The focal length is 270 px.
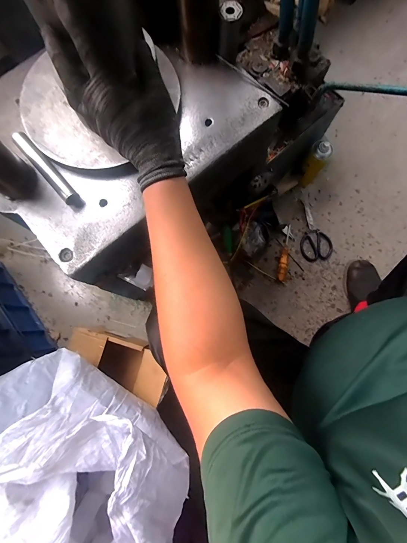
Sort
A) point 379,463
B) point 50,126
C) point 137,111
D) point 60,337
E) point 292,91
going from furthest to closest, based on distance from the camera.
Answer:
point 60,337, point 292,91, point 50,126, point 137,111, point 379,463

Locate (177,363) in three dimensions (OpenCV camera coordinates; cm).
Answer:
(-2.8, 10.1, 29.1)

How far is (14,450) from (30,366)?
0.524 feet

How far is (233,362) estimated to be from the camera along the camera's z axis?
11.48 inches

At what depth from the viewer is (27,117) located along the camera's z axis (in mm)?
441

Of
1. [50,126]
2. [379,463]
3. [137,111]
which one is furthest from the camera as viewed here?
[50,126]

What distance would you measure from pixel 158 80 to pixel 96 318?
2.323 ft

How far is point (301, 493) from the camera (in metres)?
0.180

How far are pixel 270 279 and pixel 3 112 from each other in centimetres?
75.0

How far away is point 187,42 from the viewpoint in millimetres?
456

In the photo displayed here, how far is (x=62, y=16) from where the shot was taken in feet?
0.849

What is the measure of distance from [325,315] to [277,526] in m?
0.738

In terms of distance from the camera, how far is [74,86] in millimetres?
294

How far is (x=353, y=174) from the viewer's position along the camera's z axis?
0.913m

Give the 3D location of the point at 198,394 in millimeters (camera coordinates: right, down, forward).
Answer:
(-5, 124, 269)

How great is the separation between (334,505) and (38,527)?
51.7 centimetres

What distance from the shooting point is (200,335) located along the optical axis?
0.288 metres

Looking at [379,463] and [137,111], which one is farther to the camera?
[137,111]

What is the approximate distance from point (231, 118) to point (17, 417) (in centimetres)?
68.6

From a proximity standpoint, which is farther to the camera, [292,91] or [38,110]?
[292,91]

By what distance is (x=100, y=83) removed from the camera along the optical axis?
0.279 metres

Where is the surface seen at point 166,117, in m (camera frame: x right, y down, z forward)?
(-0.042, -0.176, 0.305)

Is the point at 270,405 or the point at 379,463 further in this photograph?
the point at 270,405
